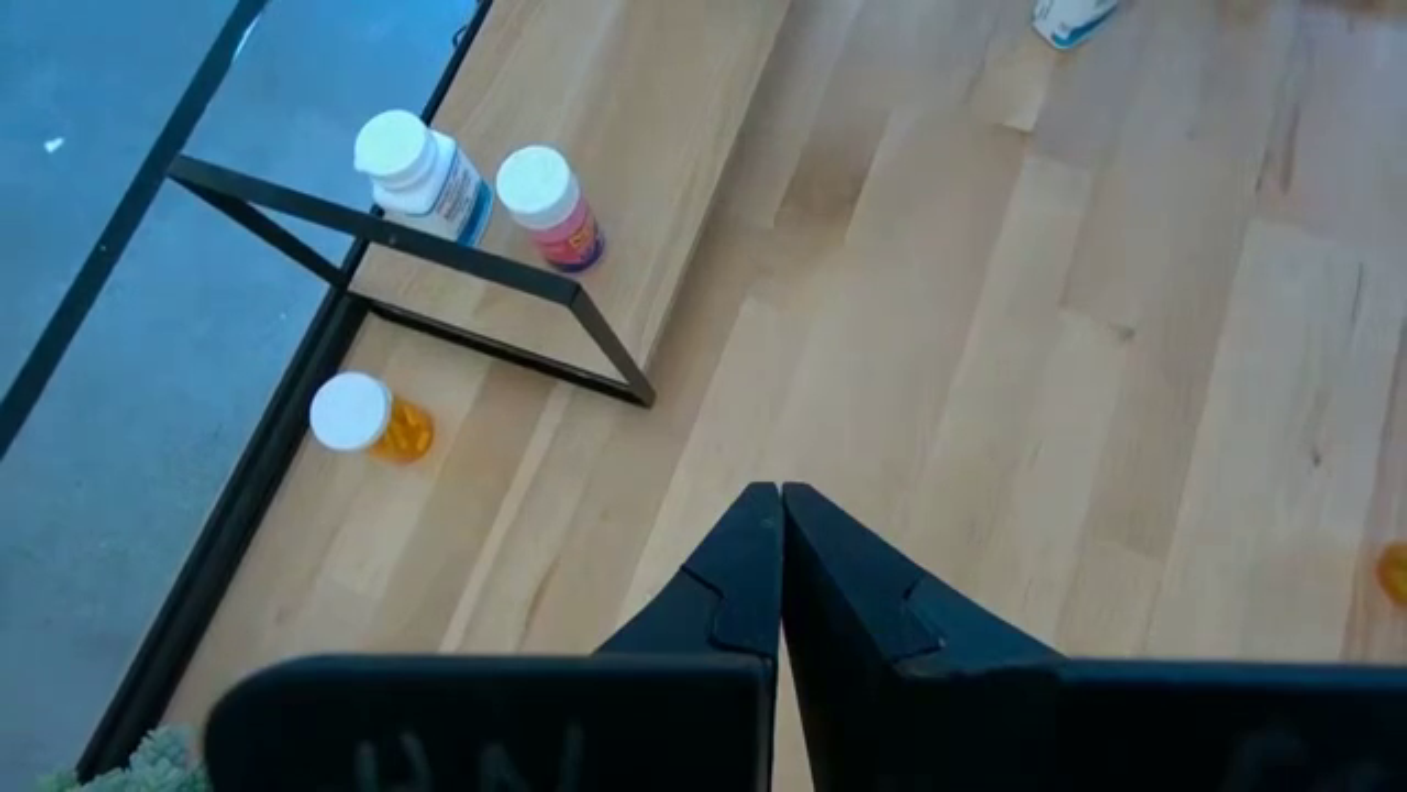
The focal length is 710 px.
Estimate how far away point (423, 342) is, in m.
0.474
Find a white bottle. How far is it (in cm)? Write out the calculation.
Pixel: (431, 194)
Opposite edges: (356, 138), (486, 219)
Span in pixels = sqrt((486 - 356)**2 + (219 - 138)**2) = 153 px
Actual span ~ 8.2 cm
Distance = focal length * actual span / span in pixels = 710 * 8.2 / 153 = 38.1 cm
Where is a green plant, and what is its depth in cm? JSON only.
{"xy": [168, 740], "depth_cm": 34.9}
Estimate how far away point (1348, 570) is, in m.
0.391
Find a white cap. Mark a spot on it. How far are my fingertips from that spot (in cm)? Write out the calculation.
Where the fingertips would meet: at (774, 527), depth ~ 11.0 cm
White cap: at (348, 414), depth ~ 39.9 cm
Ahead = object depth - fingertip depth = 39.9 - 11.0 = 28.9 cm
Right of the fingertips ~ -21.3 cm
Down from the fingertips ~ -1.2 cm
Total distance = sqrt(ahead**2 + right**2 + down**2) = sqrt(28.9**2 + (-21.3)**2 + (-1.2)**2) = 35.9 cm
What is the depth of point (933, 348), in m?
0.446
